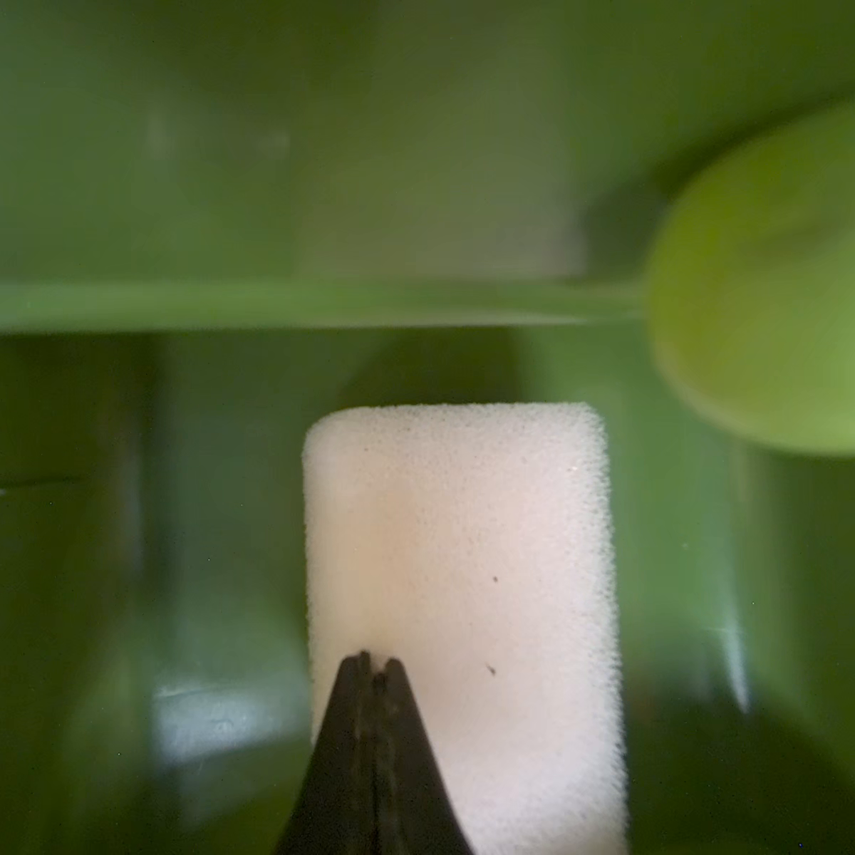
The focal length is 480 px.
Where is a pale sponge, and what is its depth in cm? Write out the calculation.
Pixel: (461, 577)
Edge pixels: (311, 638), (615, 626)
Size in the image = √((615 − 311)² + (638 − 626)²) = 304 px
True size ≈ 6.9 cm
Depth = focal length × true size / size in the image = 480 × 6.9 / 304 = 10.9 cm
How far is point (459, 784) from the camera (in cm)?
9.8
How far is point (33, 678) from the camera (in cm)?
9.2
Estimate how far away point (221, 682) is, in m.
0.131
